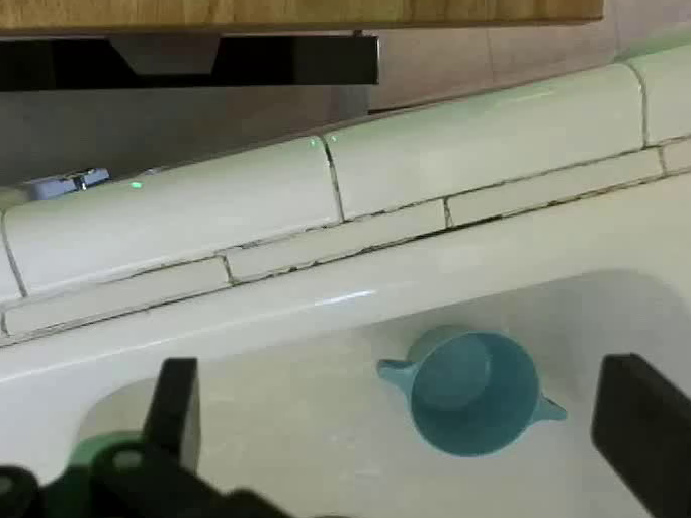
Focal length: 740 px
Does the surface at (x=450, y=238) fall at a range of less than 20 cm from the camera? no
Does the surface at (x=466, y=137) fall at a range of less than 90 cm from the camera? yes
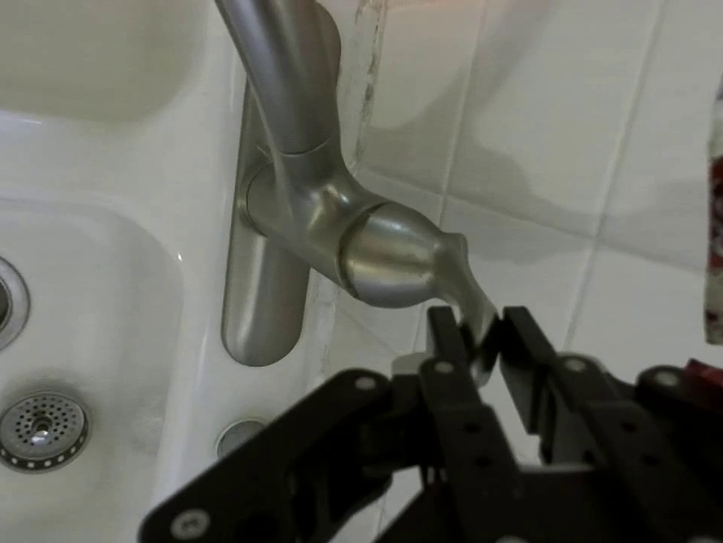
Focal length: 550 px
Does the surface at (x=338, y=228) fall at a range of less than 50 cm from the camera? yes
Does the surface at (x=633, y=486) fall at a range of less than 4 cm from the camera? no
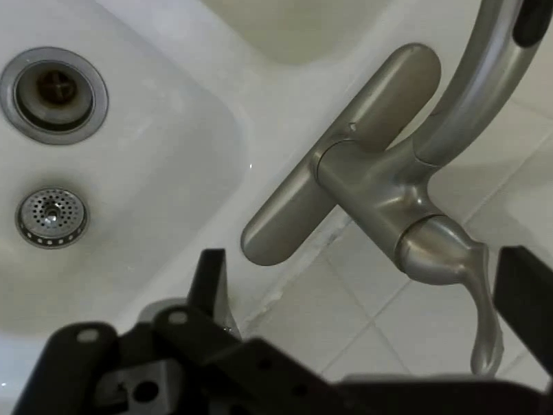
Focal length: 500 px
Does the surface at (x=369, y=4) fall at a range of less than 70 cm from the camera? yes
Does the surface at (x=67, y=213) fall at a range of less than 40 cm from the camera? no
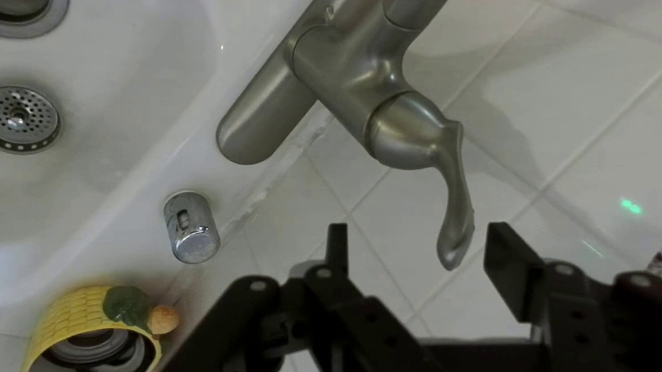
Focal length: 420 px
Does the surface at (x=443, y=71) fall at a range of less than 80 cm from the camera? yes
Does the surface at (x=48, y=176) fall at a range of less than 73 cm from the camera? yes
